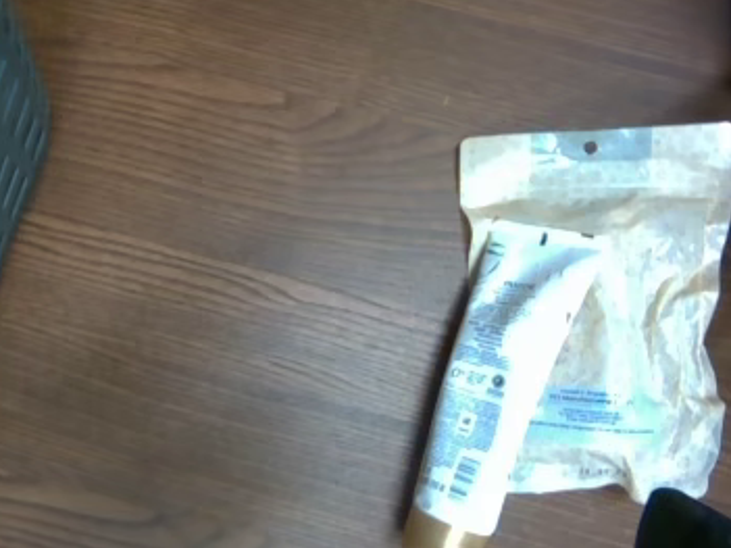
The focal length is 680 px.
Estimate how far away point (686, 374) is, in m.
0.424
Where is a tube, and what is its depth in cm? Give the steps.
Pixel: (540, 261)
Edge pixels: (444, 378), (533, 408)
Size in pixels = sqrt((533 - 444)^2 + (408 - 378)^2) = 94 px
True size ≈ 5.2 cm
Depth = focal length * true size / size in pixels = 680 * 5.2 / 94 = 37.6 cm
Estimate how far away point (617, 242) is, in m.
0.432
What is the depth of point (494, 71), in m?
0.467
